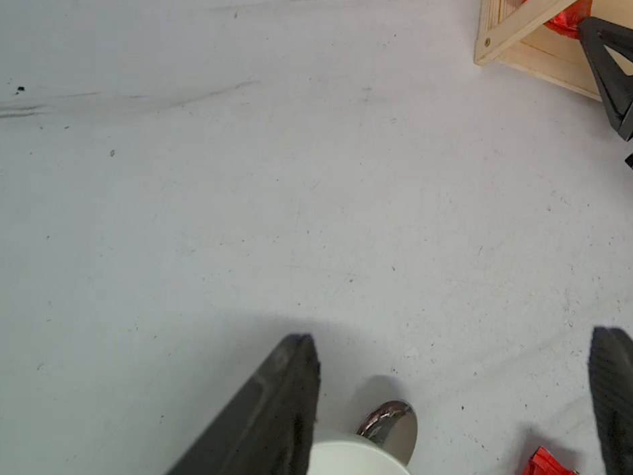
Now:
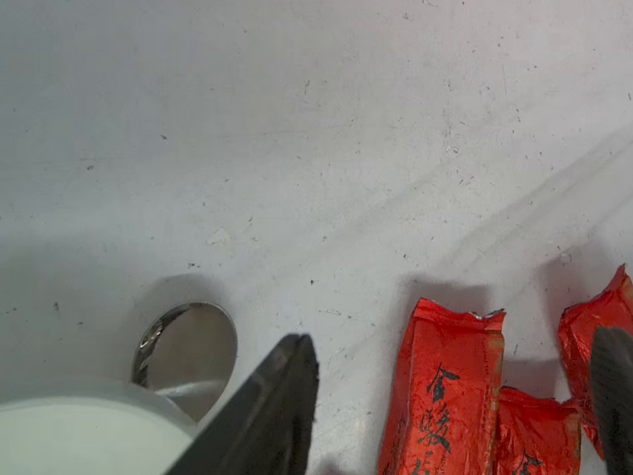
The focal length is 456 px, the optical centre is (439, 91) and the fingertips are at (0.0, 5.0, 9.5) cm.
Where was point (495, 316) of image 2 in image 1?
out of view
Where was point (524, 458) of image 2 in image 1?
out of view
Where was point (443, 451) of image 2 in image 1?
out of view
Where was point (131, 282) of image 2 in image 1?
[358, 372]
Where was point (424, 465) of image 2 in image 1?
out of view
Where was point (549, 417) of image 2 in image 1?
out of view
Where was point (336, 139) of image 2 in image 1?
[493, 295]
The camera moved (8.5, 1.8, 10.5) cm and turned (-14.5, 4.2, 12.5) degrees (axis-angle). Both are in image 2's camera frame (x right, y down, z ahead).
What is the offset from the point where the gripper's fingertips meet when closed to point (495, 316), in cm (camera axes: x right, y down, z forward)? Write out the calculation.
In image 1: out of view, so can't triangulate
Depth ≈ 24.5 cm
Right of the camera ≈ 3.0 cm
Down from the camera ≈ 11.3 cm
From the fingertips = (right, down, depth) − fingertips = (3.0, 11.3, 24.5) − (0.0, 5.0, 9.5) = (3.0, 6.3, 15.0) cm
Between the fingers? no
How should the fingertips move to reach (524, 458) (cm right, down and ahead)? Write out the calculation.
In image 1: out of view, so can't triangulate
Depth ≈ 22.5 cm
Right of the camera ≈ 4.1 cm
Down from the camera ≈ 17.0 cm
From the fingertips = (right, down, depth) − fingertips = (4.1, 17.0, 22.5) − (0.0, 5.0, 9.5) = (4.1, 12.0, 13.0) cm
Between the fingers? no
